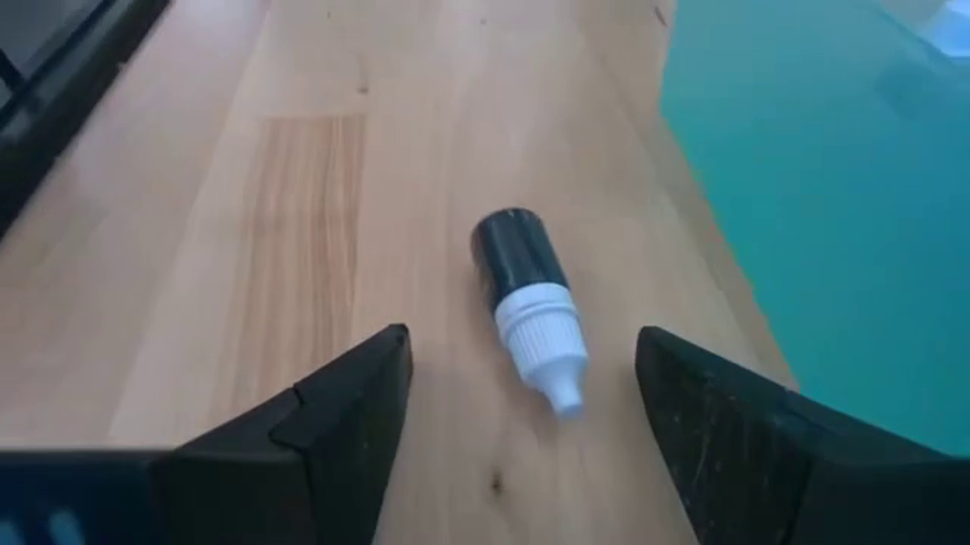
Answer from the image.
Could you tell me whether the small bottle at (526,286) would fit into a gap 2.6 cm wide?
Yes.
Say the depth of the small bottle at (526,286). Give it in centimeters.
The depth is 9.8 cm.
